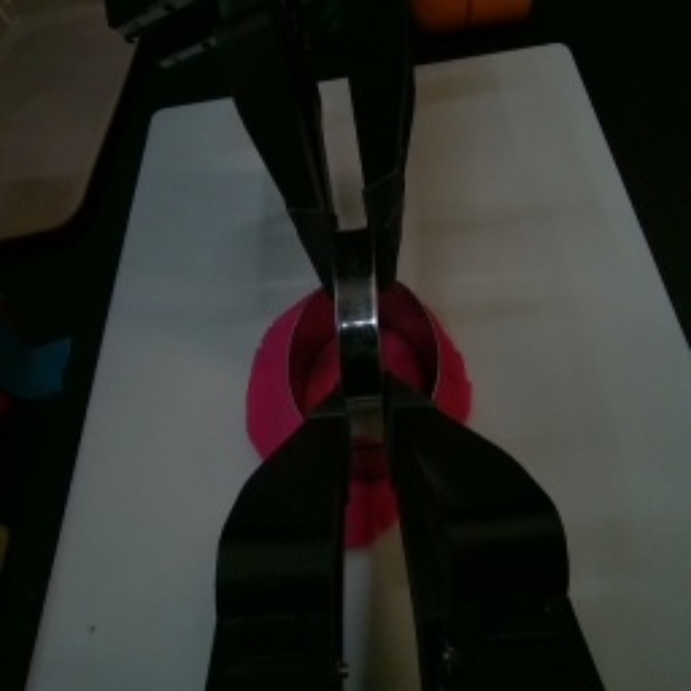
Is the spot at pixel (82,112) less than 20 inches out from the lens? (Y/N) Y
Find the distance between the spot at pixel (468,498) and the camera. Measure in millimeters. 80 millimeters
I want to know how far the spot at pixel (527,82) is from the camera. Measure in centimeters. 22.1 centimeters
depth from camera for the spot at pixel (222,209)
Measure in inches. 8.4 inches
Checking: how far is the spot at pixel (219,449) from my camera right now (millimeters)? 168 millimeters
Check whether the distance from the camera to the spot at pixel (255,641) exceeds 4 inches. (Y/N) N
